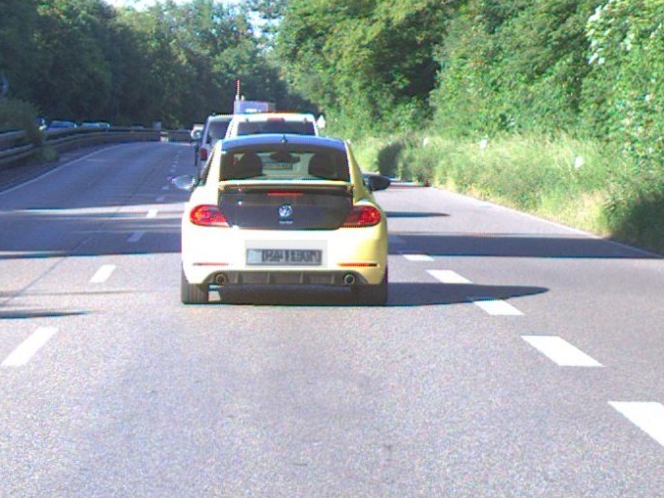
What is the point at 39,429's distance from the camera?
17.2m

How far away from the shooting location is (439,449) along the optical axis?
53.3ft

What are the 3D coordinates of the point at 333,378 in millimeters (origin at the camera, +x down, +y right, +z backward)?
(782, 13, -20482)

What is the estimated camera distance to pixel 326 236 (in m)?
27.4

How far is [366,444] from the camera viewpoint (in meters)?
16.6

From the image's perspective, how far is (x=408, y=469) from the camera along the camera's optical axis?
50.3 feet

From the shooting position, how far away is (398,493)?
47.3 ft

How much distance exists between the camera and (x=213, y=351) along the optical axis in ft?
75.4

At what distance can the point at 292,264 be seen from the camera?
27.5 m

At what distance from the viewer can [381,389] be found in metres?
19.7

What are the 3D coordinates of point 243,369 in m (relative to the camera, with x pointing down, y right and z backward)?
(0.76, -0.56, -21.37)
